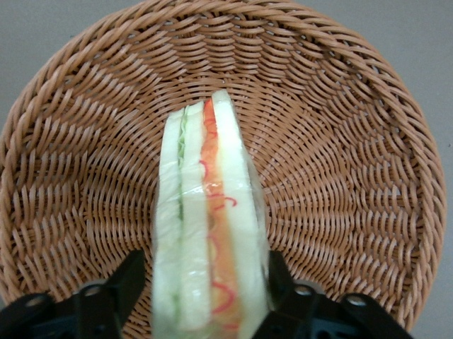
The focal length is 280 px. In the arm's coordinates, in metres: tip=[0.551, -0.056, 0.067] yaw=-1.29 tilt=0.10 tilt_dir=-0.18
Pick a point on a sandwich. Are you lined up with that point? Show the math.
Sandwich: pixel (212, 226)
Going straight down, the gripper lands at: (208, 260)
Error right in the image ≈ 0.004 m
Error up in the image ≈ 0.027 m
Image right, in the arm's axes = (cos(yaw), sin(yaw)) = (cos(-1.29), sin(-1.29)) = (0.277, -0.961)
Image up, in the arm's axes = (-sin(yaw), cos(yaw)) = (0.961, 0.277)
Move = error right × image right + error up × image up = 0.004 × (0.277, -0.961) + 0.027 × (0.961, 0.277) = (0.027, 0.004) m
New position = tip + move = (0.551, -0.056) + (0.027, 0.004) = (0.578, -0.052) m
Distance to move = √(0.027² + 0.004²) = 0.027 m
Lined up (within 0.02 m)? 0.027 ≥ 0.02, so no
